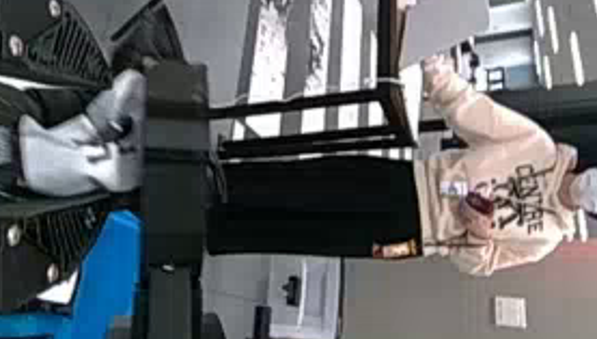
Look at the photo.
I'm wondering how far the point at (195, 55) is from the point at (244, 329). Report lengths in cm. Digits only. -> 136
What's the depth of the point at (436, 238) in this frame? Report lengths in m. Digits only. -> 1.68
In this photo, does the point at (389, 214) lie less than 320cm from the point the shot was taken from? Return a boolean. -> True
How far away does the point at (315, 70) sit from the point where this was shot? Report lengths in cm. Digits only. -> 351
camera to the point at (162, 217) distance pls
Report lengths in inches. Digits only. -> 5
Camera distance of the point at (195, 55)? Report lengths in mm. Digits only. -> 2040
